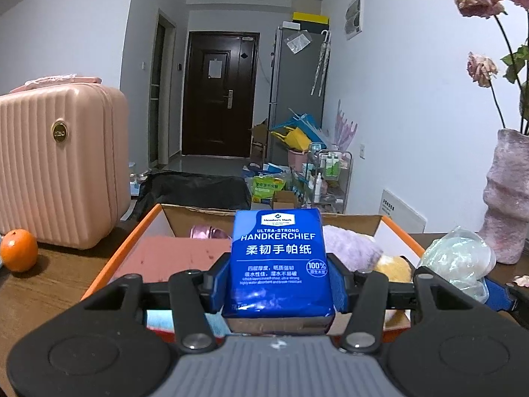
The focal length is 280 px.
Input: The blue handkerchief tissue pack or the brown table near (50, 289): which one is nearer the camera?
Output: The blue handkerchief tissue pack.
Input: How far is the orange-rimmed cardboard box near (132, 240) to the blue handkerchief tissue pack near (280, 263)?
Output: Roughly 20.2 centimeters.
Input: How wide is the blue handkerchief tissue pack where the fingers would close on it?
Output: Roughly 4.9 centimeters.
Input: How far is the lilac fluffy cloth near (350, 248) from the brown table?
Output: Roughly 35.4 centimeters.
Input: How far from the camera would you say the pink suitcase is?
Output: Roughly 27.7 centimeters.
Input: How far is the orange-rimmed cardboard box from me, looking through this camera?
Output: Roughly 26.5 centimeters.
